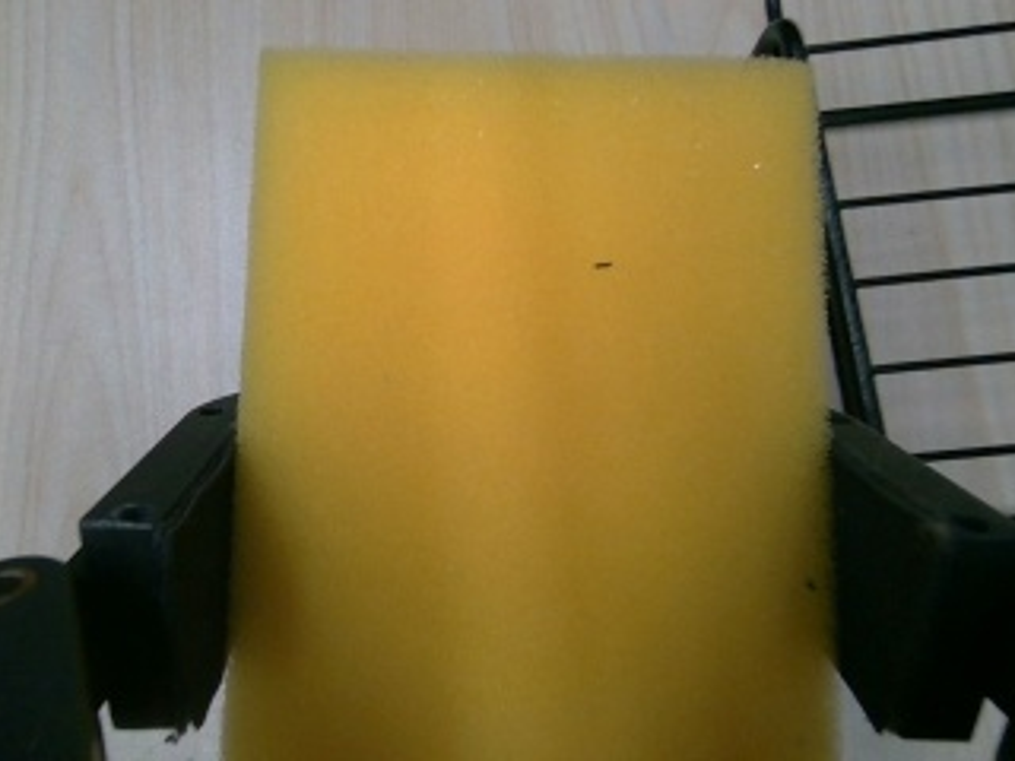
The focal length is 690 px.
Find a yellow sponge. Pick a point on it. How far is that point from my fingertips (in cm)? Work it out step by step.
Where the fingertips would meet: pixel (497, 420), depth ≈ 11.2 cm
Yellow sponge: pixel (531, 565), depth ≈ 7.3 cm
Forward = object depth − fingertip depth = 7.3 − 11.2 = -3.9 cm
Right of the fingertips ≈ 0.0 cm
Down from the fingertips ≈ 1.3 cm
Total distance = √(forward² + right² + down²) = √((-3.9)² + 0.0² + 1.3²) = 4.1 cm
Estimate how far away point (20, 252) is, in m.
0.18
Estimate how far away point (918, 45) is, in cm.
18.3
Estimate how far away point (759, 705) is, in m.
0.07
